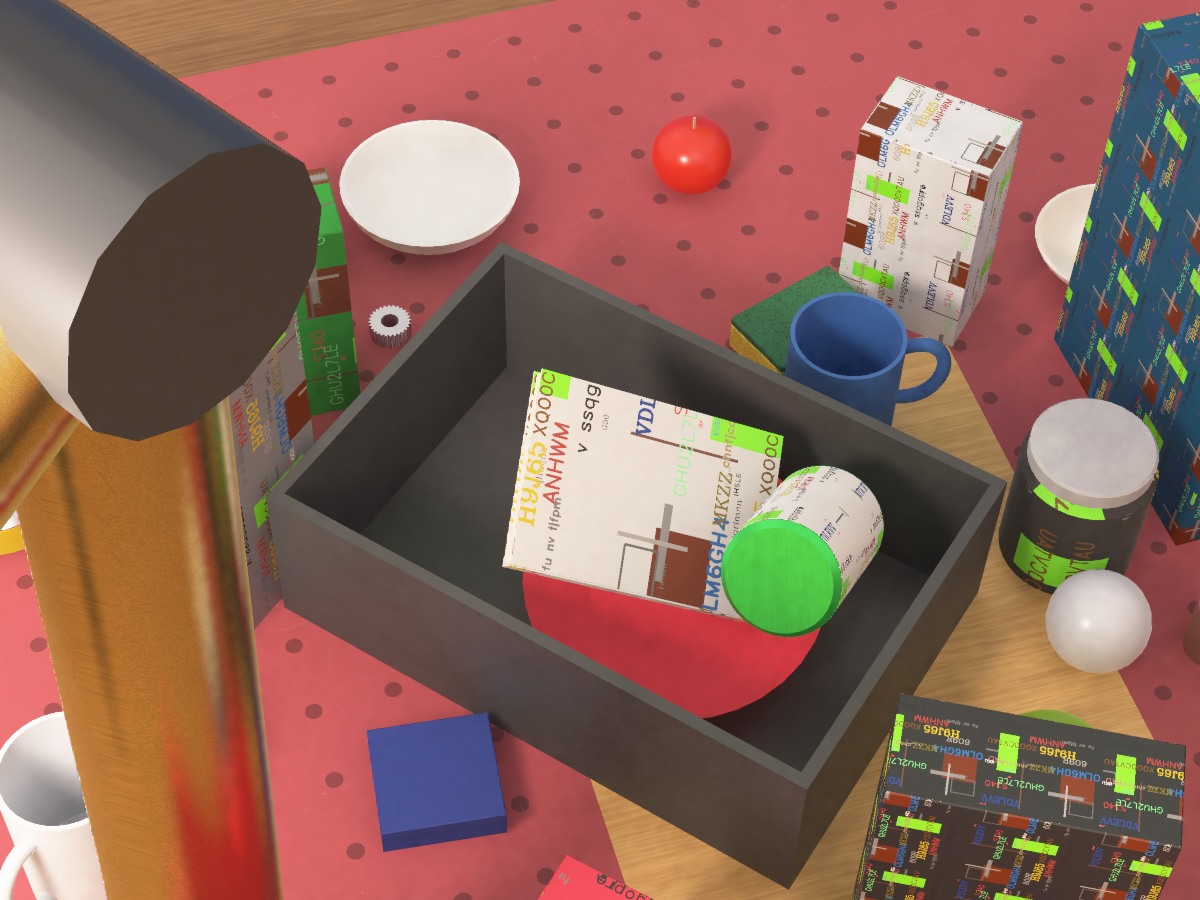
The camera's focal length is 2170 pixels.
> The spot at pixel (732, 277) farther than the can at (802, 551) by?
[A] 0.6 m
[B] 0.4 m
[B]
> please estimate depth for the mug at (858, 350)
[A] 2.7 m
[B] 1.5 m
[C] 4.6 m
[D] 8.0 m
[B]
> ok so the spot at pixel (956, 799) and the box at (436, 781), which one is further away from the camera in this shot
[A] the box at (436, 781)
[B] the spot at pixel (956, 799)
[A]
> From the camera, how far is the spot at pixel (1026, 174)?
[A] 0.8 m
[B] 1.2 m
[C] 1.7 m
[C]
